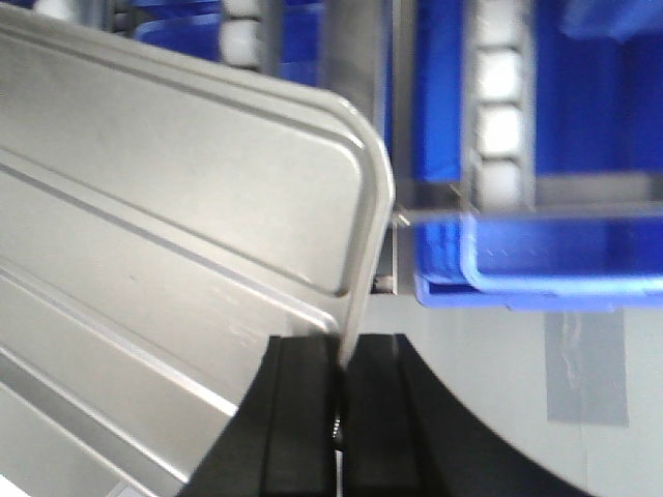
Question: Could you estimate how far the spot at pixel (73,318) is from the camera, in centimetres? Tell me briefly.
Answer: 18.8cm or so.

Question: i need the depth for the spot at pixel (309,362)
(Unit: centimetres) Tell me briefly.
Answer: Depth: 10.4cm.

Question: What's the camera depth reading for the spot at pixel (481,450), in centimetres? Answer in a sentence.
Answer: The depth is 7.2cm.

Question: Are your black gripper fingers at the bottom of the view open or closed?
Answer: Closed

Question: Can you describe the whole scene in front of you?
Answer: A pale grey, divided panel or tray slants across the left side, next to black gripper fingers at the bottom. Behind it is a metal rack with rows of white rollers and blue plastic bins. A plain grey floor with a darker rectangular patch shows at the lower right.

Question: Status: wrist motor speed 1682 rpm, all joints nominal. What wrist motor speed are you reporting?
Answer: 1682 rpm

Question: Tell me the distance from the camera to the tray @ (177,207). (Unit: centimetres) Answer in a sentence.
Answer: It's roughly 16.0cm from the lens.

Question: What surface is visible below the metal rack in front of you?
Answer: Floor

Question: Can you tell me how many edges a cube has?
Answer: Twelve edges

